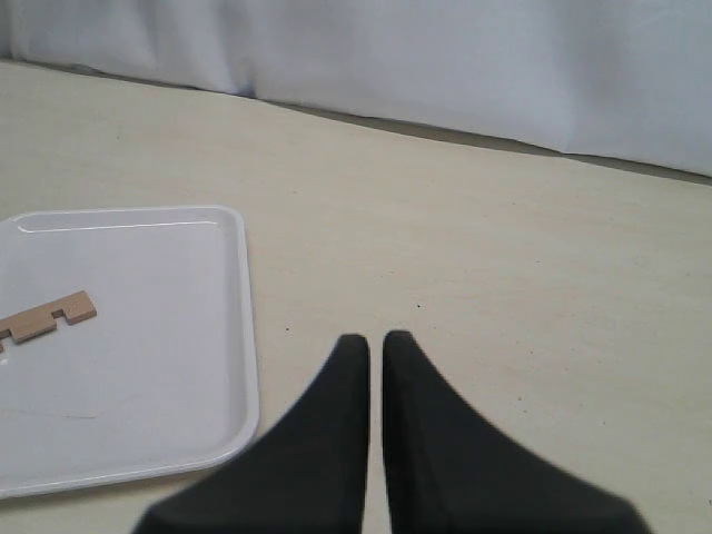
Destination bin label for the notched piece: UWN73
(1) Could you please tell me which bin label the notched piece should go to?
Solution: The notched piece should go to the bin labelled UWN73.
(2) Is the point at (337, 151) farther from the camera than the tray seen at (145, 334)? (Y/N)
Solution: Y
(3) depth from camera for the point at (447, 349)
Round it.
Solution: 38 cm
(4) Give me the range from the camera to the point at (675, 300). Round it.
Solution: 45 cm
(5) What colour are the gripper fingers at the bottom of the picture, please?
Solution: Black
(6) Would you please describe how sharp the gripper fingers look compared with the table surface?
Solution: The gripper fingers look blurry, while the table surface is fairly sharp.
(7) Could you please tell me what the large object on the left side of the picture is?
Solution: A shallow tray
